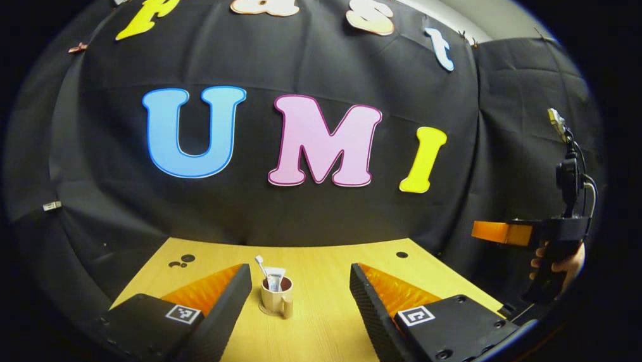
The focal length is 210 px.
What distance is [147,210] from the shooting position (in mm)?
527

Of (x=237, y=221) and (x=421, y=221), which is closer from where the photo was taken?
(x=237, y=221)

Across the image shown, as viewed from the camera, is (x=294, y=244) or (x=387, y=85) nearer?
(x=387, y=85)

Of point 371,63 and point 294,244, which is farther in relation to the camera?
point 294,244

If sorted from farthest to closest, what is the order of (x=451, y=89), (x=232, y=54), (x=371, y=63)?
(x=451, y=89) → (x=371, y=63) → (x=232, y=54)

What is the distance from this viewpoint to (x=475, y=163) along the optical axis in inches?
31.59

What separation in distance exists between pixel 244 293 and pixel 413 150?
0.75m

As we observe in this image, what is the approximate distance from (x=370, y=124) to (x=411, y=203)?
0.41 meters

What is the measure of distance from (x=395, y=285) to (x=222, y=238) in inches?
27.63

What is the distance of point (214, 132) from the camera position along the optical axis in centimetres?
51.3

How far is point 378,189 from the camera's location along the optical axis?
0.72 m

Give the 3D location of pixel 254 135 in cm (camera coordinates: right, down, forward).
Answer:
(-19.2, -15.0, 55.8)

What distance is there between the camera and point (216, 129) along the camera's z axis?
20.15 inches

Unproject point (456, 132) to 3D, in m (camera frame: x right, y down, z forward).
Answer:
(0.607, -0.240, 0.734)

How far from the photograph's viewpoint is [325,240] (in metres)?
0.75

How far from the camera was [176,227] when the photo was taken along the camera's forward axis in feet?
1.96

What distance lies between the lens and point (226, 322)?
3.03 inches

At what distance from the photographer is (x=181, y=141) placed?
1.609 ft

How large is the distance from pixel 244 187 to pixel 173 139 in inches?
11.30

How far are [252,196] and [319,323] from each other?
0.47 metres

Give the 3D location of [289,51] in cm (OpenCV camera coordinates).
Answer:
(-8.8, -44.7, 49.2)

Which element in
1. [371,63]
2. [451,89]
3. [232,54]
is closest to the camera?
[232,54]

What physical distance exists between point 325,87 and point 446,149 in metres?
0.58
